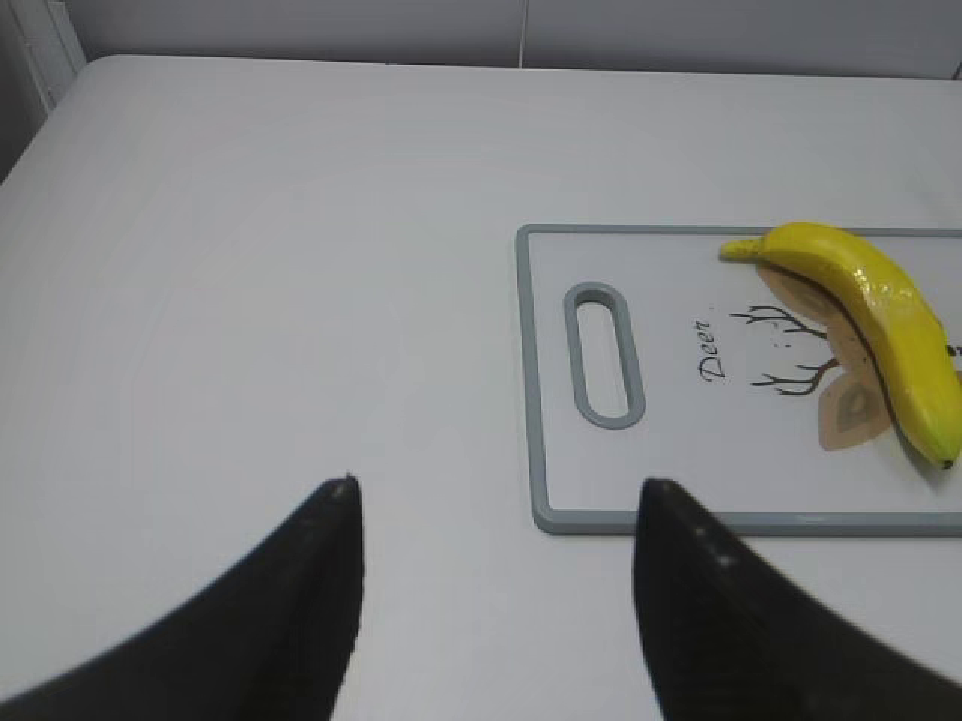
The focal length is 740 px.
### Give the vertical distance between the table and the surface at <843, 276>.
2.8 cm

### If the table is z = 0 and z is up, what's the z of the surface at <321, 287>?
0.0 cm

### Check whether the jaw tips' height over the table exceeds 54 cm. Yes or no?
no

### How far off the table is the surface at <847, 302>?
1.6 cm

